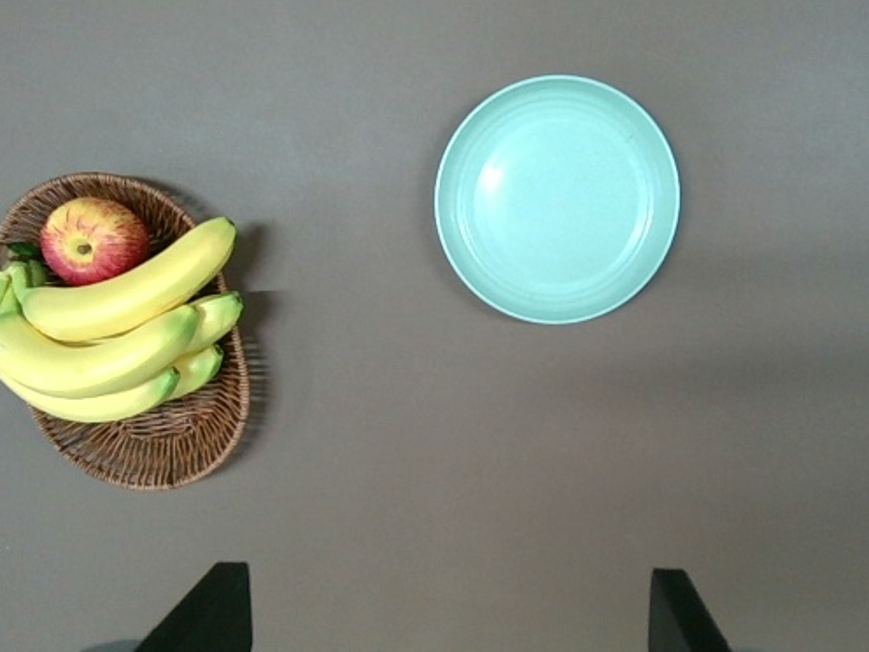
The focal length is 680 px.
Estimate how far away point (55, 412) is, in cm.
54.4
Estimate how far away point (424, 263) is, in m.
0.589
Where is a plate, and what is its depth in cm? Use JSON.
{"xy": [556, 190], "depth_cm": 57.0}
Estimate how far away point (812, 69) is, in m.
0.548
